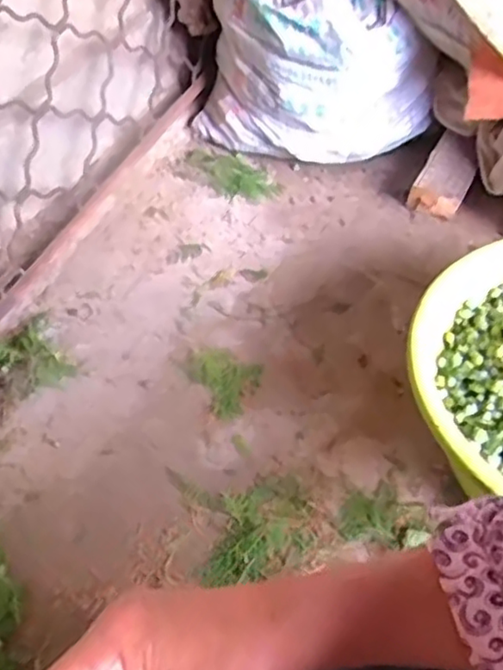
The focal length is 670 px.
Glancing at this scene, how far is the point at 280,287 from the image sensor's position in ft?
3.566

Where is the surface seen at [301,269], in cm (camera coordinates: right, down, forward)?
(8.4, -11.0, 111.0)

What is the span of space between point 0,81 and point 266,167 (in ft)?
1.603

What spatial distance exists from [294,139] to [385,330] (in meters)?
0.410

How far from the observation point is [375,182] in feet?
4.137

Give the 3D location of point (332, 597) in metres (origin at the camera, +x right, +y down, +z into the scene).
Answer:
(0.036, 0.117, 0.303)

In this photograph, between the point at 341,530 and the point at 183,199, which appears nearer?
the point at 341,530

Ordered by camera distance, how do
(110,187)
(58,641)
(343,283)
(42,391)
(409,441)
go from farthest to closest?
(110,187)
(343,283)
(42,391)
(409,441)
(58,641)

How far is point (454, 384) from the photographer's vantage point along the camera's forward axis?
808mm

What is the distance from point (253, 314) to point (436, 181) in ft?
1.363

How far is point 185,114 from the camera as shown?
134.7cm

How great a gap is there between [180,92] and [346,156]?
37.1 cm

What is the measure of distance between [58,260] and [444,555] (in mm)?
932

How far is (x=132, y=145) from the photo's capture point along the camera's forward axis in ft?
3.960

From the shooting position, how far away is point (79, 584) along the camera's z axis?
2.636 ft

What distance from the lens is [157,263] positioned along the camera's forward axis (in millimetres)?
1137

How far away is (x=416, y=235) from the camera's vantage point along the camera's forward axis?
1.127 metres

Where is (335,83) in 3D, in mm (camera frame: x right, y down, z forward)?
(135, -404, 1055)

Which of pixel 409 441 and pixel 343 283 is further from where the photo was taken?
pixel 343 283

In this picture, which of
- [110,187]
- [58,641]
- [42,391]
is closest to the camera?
[58,641]

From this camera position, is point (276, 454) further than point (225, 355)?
No

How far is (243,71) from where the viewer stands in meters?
1.148
